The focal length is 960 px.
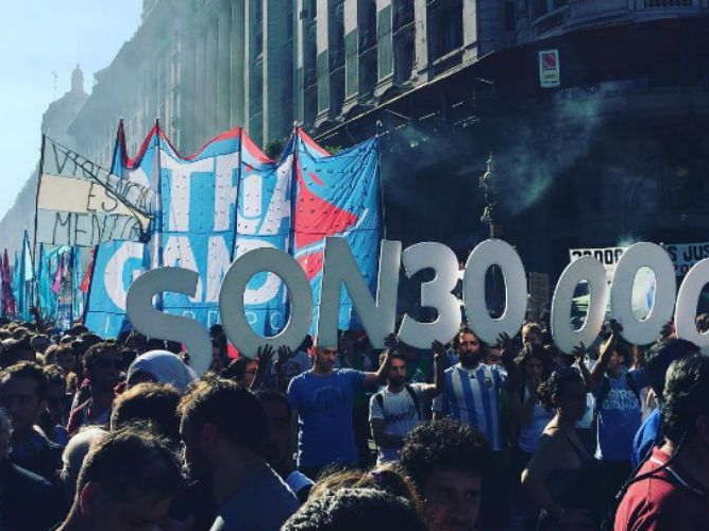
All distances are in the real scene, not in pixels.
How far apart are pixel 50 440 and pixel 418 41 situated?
24564 millimetres

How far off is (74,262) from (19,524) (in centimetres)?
1473

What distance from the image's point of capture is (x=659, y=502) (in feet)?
9.90

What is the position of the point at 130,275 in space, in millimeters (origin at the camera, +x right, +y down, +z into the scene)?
(-3092, 139, 13308)

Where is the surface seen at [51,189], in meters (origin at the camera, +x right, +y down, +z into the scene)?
(-3.71, -0.93, 11.82)

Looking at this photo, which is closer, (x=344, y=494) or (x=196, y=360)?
(x=344, y=494)

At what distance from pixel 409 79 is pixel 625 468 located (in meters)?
24.9

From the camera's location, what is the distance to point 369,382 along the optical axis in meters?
7.44

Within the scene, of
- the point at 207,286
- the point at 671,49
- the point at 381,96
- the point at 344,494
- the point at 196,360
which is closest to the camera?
the point at 344,494

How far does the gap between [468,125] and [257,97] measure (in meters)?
23.2

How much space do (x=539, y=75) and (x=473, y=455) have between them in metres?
18.5

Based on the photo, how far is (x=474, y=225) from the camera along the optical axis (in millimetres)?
25590

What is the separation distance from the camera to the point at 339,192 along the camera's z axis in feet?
37.6

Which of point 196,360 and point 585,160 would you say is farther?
point 585,160

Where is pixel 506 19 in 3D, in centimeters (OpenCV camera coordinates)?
(392, -634, 2482)

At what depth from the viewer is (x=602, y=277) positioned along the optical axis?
27.4ft

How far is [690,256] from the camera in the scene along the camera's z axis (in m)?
15.3

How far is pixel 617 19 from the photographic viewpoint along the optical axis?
20.8 m

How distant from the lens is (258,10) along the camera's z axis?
4528 cm

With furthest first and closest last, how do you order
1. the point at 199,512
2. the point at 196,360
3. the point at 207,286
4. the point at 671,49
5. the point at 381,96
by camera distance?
the point at 381,96 > the point at 671,49 > the point at 207,286 > the point at 196,360 > the point at 199,512

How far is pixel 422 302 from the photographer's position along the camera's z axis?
7.94 m

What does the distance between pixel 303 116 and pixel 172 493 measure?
3598 centimetres

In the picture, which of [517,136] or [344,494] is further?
[517,136]
